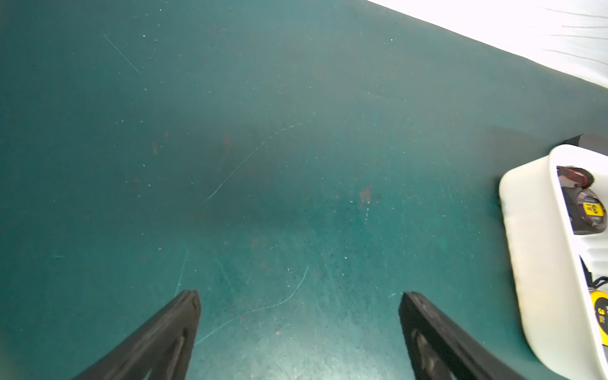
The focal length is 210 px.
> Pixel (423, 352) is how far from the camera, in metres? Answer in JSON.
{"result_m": 0.083}
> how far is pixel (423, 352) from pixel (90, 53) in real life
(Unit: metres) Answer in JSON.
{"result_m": 0.320}
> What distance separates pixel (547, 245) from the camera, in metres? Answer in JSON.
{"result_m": 0.228}
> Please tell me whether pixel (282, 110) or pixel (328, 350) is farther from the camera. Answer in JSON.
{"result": "pixel (282, 110)"}
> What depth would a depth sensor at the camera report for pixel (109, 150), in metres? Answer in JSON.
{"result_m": 0.180}
